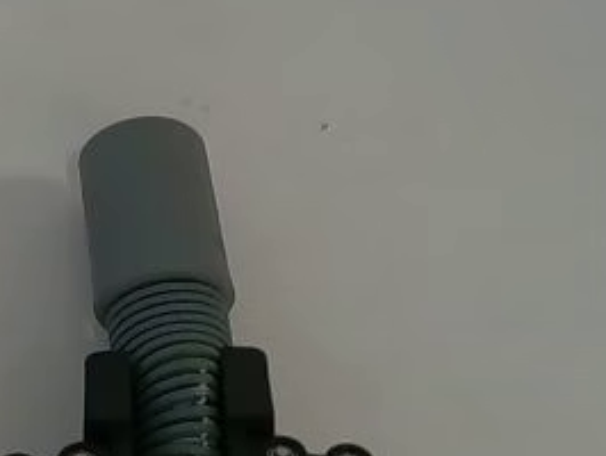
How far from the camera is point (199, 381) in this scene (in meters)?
0.164

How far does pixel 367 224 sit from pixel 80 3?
10.1 cm

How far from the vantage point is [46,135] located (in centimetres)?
22.0

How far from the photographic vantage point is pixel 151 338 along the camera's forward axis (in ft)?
0.551

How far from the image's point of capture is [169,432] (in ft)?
0.521

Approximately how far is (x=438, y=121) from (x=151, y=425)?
0.127 metres

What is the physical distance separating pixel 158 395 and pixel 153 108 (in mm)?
94

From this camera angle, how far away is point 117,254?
17.5 centimetres

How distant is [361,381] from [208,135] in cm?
7.4

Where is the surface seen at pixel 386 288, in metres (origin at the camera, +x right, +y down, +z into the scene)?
(0.019, 0.014, 0.218)

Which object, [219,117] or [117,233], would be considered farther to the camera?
[219,117]

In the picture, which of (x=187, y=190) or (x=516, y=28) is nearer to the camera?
(x=187, y=190)

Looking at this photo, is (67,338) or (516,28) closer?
(67,338)

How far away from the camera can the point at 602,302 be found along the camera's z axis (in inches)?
8.99

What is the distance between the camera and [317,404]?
19.8cm

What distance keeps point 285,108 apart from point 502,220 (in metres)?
0.062

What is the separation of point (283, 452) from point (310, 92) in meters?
0.119

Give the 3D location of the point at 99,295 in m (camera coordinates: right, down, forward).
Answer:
(-0.040, 0.013, 0.174)

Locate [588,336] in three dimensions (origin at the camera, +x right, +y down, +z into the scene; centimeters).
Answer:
(6.5, 2.6, 22.2)

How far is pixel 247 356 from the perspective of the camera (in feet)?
0.549

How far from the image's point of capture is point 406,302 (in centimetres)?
21.7
